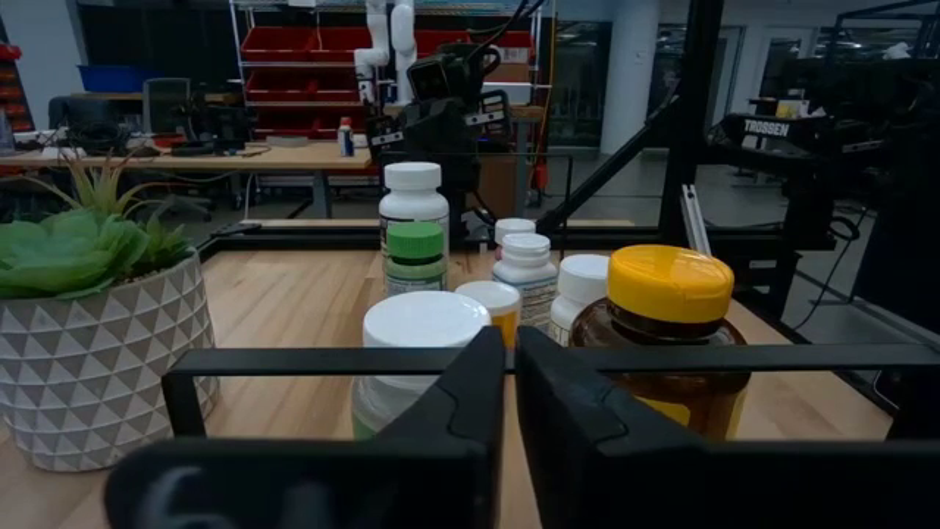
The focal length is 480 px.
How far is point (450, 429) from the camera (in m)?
0.061
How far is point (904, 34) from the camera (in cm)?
437.8
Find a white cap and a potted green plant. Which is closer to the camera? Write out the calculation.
White cap: pixel (409, 175), depth ≈ 42.1 cm
Potted green plant: pixel (103, 293), depth ≈ 28.7 cm
Compare the depths: 28.7 < 42.1
Answer: potted green plant
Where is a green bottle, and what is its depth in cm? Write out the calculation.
Position in the image: (416, 263)
Opposite edges: (387, 259), (443, 256)
Apparent size = √((443 − 387)² + (259 − 256)²) = 56 px
Real size ≈ 4.2 cm
Depth = focal length × real size / apparent size = 480 × 4.2 / 56 = 36.0 cm
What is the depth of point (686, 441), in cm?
5.8
